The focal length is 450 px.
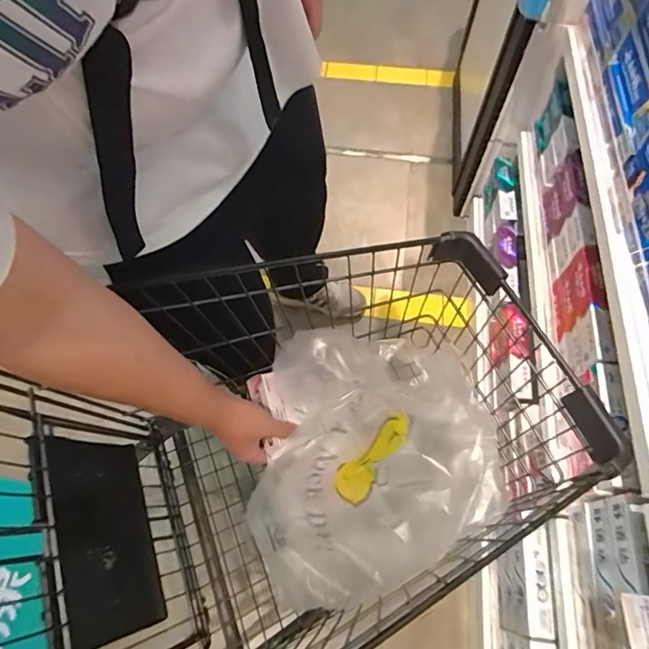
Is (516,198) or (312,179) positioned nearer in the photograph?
(312,179)

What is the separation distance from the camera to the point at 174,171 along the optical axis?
466 millimetres

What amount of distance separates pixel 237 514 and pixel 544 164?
0.942 meters

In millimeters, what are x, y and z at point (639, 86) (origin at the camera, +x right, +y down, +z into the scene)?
(473, -357, 677)

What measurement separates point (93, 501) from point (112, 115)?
1.359ft

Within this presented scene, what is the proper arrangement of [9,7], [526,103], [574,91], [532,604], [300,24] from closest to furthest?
[9,7] → [300,24] → [532,604] → [574,91] → [526,103]

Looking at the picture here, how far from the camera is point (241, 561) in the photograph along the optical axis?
0.668 meters

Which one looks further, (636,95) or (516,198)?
(516,198)

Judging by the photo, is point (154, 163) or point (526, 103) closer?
point (154, 163)

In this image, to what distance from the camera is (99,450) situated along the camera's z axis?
560mm

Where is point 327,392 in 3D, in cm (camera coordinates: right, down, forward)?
(0.4, 8.9, 59.0)

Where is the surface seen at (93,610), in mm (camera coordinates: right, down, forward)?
(-233, 288, 453)

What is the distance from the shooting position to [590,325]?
2.363ft

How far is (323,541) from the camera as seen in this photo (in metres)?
0.485

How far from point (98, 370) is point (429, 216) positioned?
1.258 m

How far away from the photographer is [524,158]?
3.649 feet

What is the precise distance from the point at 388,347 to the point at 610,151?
475 mm

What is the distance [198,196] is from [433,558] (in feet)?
1.551

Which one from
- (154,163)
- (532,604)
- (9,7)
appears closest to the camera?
(9,7)

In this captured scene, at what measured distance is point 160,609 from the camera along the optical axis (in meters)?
0.525

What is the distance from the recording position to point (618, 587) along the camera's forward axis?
58.1 cm

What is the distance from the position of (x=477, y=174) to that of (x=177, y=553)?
118.7cm

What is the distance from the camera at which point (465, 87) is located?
153.8 cm
